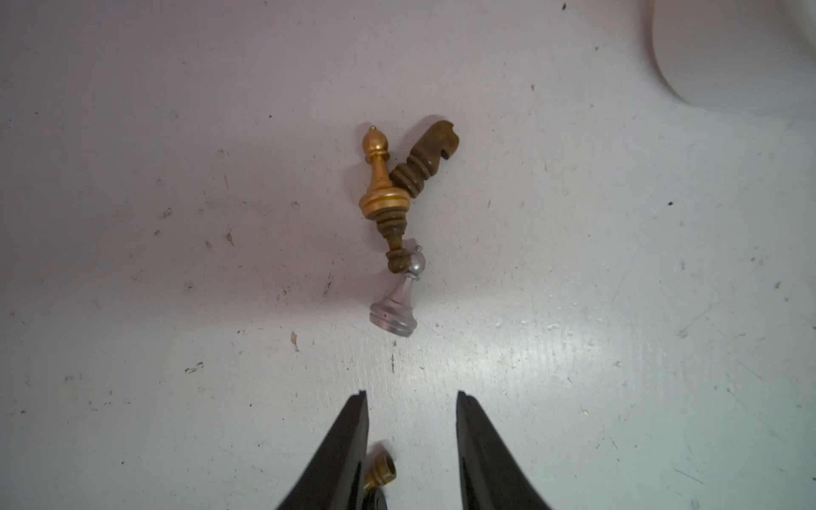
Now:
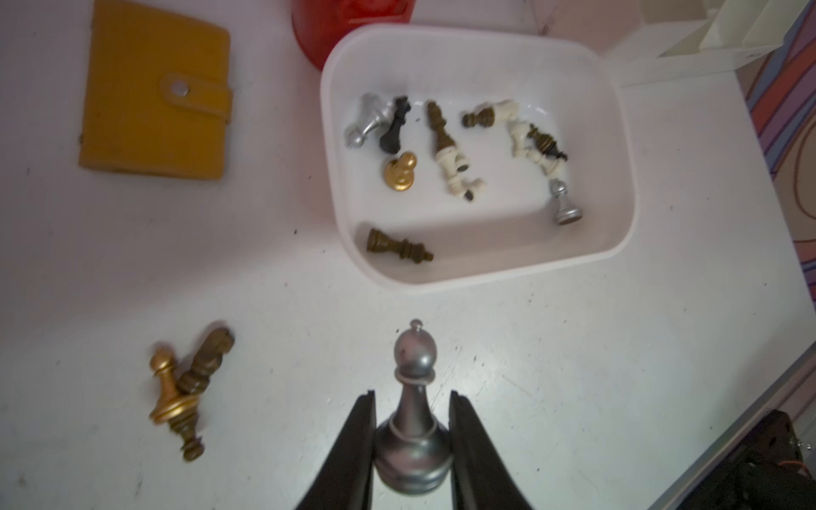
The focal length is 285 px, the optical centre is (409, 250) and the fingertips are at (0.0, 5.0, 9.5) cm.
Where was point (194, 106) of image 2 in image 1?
out of view
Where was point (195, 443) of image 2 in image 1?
[401, 253]
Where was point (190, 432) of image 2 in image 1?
[398, 238]
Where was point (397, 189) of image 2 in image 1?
out of view
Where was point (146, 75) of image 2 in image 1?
out of view
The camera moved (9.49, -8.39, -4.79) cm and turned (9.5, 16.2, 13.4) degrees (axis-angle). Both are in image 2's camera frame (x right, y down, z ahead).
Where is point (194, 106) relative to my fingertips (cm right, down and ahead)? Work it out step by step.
In image 1: out of view, so can't triangulate
Depth by eye: about 19.1 cm
Right of the camera: about -14.4 cm
Down from the camera: about -9.0 cm
From the fingertips = (right, down, depth) - fingertips = (-14.4, -9.0, 19.1) - (0.0, 5.0, 9.5) = (-14.4, -14.0, 9.6) cm
Would the fingertips close on that exact spot? no
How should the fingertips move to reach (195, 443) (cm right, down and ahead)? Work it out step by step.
In image 1: (401, 253)
Lens distortion: small
Without the rotation = (401, 253) rotated by (-9.5, -16.2, -13.4) degrees = (324, 314)
Parallax in x = 324 - 195 = 129 px
Pixels from centre = 324 - 409 = -85 px
Depth = (focal length * move right - pixels from centre * move ahead) / parallax = (285 * 9.49 - (-85) * (-4.79)) / 129 = (2704.65 - 407.15) / 129 = 2297.5 / 129 = 17.8 cm
Right of the camera: about -13.4 cm
Down from the camera: about 11.3 cm
From the fingertips = (right, down, depth) - fingertips = (-13.4, 11.3, 17.8) - (0.0, 5.0, 9.5) = (-13.4, 6.3, 8.3) cm
Would the fingertips close on that exact spot? no
